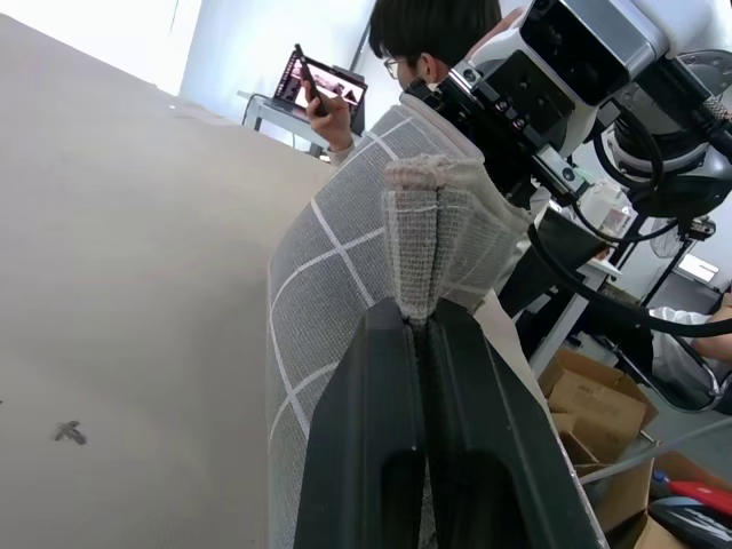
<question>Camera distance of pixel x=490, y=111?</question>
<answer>184 millimeters</answer>
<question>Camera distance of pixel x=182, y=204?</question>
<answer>289 millimeters</answer>
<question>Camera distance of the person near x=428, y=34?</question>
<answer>857 millimeters</answer>
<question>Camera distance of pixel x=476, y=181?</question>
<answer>81 millimeters</answer>
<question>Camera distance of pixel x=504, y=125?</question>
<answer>183 millimeters</answer>
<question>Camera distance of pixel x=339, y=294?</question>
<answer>133 millimeters</answer>
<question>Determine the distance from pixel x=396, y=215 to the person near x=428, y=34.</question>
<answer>910 millimeters</answer>
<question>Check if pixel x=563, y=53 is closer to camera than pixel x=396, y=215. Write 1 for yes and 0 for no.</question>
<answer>0</answer>
